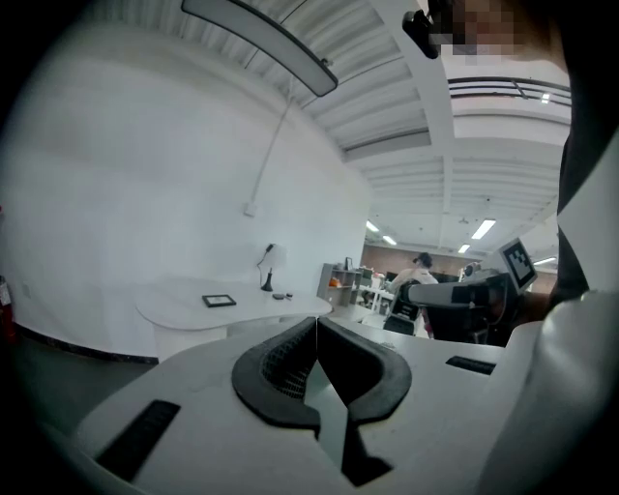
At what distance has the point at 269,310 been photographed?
2.501ft

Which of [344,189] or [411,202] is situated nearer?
[344,189]

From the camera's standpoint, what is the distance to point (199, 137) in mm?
716

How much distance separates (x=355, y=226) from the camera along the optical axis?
2.185 metres

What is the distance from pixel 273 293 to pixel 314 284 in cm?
71.7

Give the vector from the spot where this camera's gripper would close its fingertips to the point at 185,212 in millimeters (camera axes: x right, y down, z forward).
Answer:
(-830, -283, 653)

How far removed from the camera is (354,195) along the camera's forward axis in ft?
6.868

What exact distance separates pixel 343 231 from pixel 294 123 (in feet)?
4.710

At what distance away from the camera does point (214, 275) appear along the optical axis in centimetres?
94.6

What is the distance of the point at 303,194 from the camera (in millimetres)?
1427

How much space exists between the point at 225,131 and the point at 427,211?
3.609 meters

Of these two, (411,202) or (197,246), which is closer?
(197,246)

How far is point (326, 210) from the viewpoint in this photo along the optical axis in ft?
5.540

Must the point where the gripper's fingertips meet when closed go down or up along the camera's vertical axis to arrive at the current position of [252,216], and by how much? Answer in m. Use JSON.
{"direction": "up", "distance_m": 0.305}

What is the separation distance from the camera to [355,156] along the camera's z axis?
1.710 metres

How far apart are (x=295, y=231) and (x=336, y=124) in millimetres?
1377

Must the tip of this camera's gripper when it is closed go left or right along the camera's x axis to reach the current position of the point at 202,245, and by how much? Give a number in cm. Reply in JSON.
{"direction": "left", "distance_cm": 76.0}

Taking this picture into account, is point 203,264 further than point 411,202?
No

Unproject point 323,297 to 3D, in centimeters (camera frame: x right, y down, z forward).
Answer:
(13.8, 59.4, 168.4)

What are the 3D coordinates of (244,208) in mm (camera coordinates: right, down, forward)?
(-522, -303, 1049)

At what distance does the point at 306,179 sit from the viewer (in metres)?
1.427

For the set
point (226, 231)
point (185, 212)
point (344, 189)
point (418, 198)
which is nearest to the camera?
point (185, 212)

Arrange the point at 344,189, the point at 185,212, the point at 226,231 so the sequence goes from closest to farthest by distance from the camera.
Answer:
1. the point at 185,212
2. the point at 226,231
3. the point at 344,189

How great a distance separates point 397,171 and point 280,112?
6.070 ft

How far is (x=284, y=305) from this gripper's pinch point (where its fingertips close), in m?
0.868

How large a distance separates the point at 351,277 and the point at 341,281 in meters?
0.231

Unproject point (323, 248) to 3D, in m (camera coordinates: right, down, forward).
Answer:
(0.138, 0.017, 1.732)
